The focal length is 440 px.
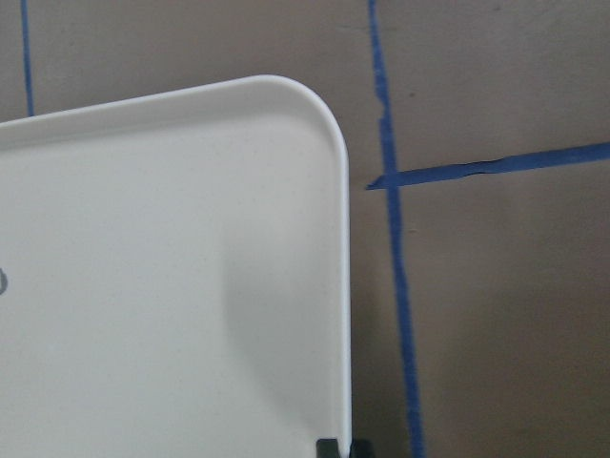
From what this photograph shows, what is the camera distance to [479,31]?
0.29 metres

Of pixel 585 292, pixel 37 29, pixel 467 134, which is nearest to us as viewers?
pixel 585 292

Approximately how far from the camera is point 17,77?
0.50 meters

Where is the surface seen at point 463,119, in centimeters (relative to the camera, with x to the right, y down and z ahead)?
(10.6, -7.3, 29.7)

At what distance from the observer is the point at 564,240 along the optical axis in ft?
0.89

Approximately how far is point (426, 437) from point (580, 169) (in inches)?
8.09

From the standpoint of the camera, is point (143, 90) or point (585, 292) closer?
point (585, 292)

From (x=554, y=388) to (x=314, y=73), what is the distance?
0.28 meters

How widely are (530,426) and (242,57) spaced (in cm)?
34.6

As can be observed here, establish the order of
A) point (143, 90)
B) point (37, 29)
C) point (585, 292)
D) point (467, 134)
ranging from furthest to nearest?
point (37, 29) > point (143, 90) > point (467, 134) > point (585, 292)

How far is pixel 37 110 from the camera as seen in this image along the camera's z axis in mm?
488

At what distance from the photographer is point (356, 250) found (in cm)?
32.9

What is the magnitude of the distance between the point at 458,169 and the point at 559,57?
8.9cm

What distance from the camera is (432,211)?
1.005ft

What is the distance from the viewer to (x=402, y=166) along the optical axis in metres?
0.31

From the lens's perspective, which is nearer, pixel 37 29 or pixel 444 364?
pixel 444 364

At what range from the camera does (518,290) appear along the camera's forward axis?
0.28m

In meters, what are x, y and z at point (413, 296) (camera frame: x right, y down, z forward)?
(0.076, 0.049, 0.313)

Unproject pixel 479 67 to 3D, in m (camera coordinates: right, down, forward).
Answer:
(0.115, -0.106, 0.292)

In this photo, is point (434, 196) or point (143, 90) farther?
point (143, 90)

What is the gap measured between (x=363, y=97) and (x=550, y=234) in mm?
157

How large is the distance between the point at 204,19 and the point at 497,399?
0.38 metres

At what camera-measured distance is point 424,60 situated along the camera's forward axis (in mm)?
307
